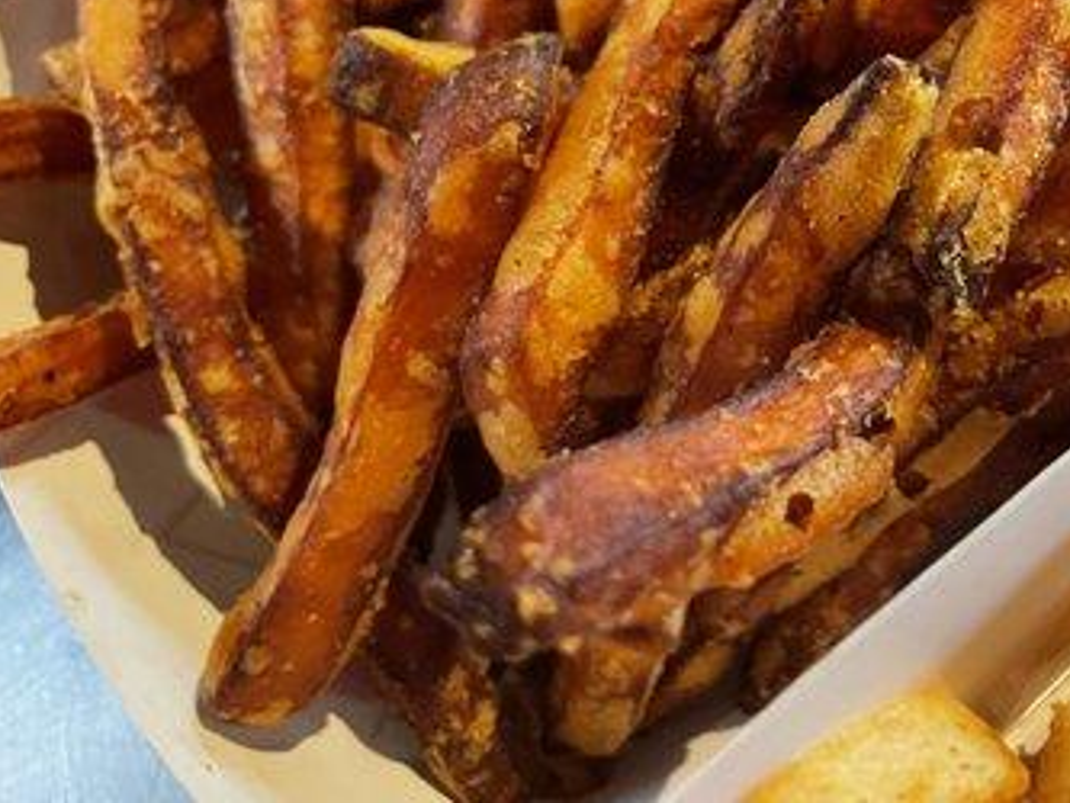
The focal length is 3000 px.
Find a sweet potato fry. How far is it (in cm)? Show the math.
Position in the image: (390, 387)
Endpoints: (261, 721), (525, 40)
Size in the image = sqrt((525 - 261)^2 + (721 - 40)^2) = 730 px
Physical size ≈ 7.6 cm
Depth = focal length * physical size / size in the image = 3000 * 7.6 / 730 = 31.2 cm
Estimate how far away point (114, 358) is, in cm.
34.6
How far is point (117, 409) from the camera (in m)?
0.36
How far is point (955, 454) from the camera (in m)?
0.33
